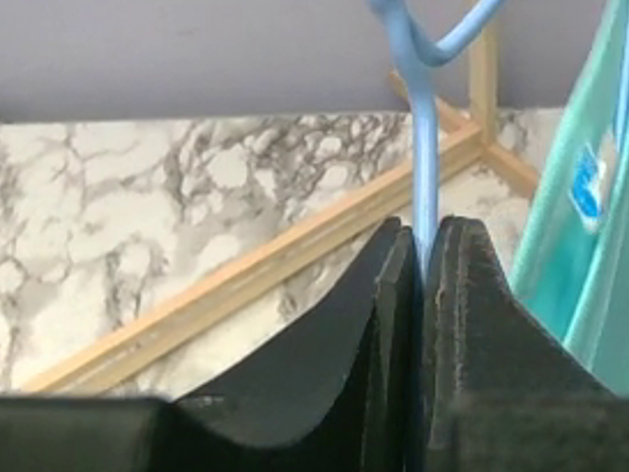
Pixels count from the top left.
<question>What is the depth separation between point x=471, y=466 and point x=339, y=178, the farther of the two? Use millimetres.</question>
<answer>Point x=339, y=178 sits 819 millimetres further back.</answer>
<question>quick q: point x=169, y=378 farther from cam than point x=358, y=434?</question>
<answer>yep</answer>
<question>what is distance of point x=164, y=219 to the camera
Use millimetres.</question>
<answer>Depth: 849 millimetres.</answer>
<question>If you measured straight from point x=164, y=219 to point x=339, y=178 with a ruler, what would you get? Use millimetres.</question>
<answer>They're about 160 millimetres apart.</answer>
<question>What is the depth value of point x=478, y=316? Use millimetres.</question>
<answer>That's 99 millimetres.</answer>
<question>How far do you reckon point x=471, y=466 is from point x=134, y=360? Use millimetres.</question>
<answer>About 717 millimetres, straight-line.</answer>
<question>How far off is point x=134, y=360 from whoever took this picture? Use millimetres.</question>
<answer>It's about 732 millimetres away.</answer>
